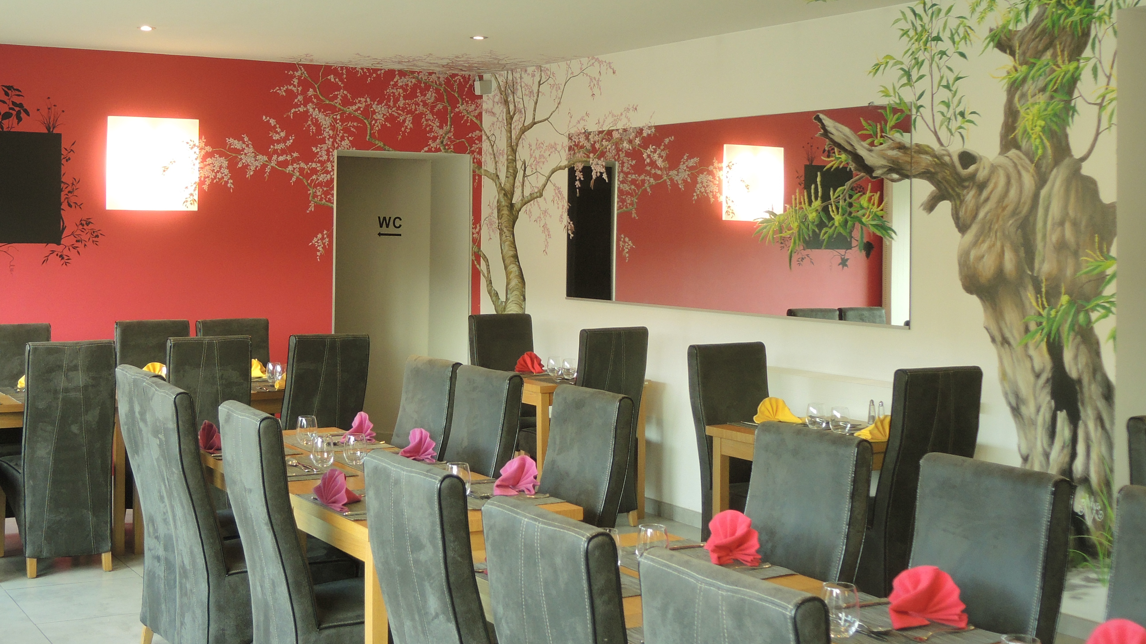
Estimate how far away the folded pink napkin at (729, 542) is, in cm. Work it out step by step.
Opposite edges: (728, 510), (728, 564)
Physical size: about 14.4 cm
Size in the image = 564 - 510 = 54 px
Focal length: about 1440 px
Distance = focal length * physical size / size in the image = 1440 * 14.4 / 54 = 384.0 cm
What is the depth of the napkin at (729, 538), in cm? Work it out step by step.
Opposite edges: (730, 509), (730, 563)
Physical size: about 14.2 cm
Size in the image = 563 - 509 = 54 px
Distance = focal length * physical size / size in the image = 1440 * 14.2 / 54 = 378.7 cm
